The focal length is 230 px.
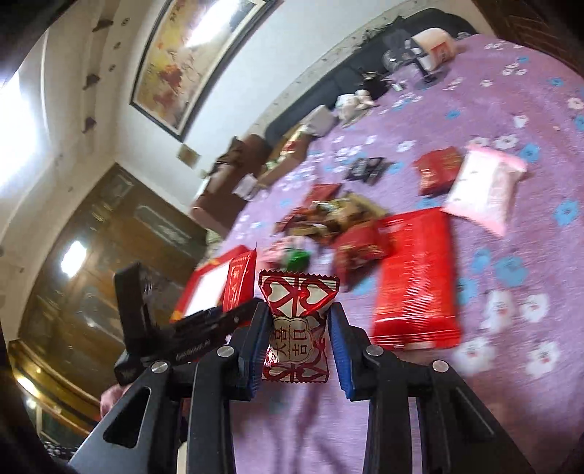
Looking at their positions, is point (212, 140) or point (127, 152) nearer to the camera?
point (212, 140)

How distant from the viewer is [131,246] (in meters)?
2.65

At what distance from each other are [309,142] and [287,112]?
1.24 metres

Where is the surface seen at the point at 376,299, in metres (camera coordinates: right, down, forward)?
(0.062, 0.039, 0.168)

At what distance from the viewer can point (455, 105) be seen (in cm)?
20.0

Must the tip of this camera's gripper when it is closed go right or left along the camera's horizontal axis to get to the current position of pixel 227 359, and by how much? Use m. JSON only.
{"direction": "left", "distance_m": 0.025}

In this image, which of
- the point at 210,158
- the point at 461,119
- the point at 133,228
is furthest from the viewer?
the point at 133,228

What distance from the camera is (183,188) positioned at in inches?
117.03

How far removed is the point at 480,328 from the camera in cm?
9.0

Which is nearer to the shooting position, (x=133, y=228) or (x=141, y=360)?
(x=141, y=360)

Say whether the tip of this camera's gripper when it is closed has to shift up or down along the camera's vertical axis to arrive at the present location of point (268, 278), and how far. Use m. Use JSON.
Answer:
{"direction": "up", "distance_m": 0.022}

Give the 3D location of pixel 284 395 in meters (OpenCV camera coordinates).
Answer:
(-0.012, 0.130, 0.171)

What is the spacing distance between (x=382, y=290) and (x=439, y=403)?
0.11 m

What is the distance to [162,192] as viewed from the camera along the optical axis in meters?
3.10

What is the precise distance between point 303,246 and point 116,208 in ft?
11.98

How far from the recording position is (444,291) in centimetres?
11.6

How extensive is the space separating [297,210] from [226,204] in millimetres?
1348

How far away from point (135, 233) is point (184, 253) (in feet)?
2.87

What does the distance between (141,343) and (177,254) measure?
11.281ft

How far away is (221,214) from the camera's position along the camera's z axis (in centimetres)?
152.9

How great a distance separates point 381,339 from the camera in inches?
5.42

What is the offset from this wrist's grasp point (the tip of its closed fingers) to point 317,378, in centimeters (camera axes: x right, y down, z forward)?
(1.0, 3.3, -2.1)

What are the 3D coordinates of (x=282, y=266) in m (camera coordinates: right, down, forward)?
(-0.021, 0.022, 0.307)

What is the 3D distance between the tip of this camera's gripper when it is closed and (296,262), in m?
0.14

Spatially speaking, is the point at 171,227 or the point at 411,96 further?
the point at 171,227

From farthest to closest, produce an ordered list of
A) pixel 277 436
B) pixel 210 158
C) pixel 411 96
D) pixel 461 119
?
pixel 210 158 → pixel 411 96 → pixel 461 119 → pixel 277 436

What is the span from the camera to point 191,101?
172.0 centimetres
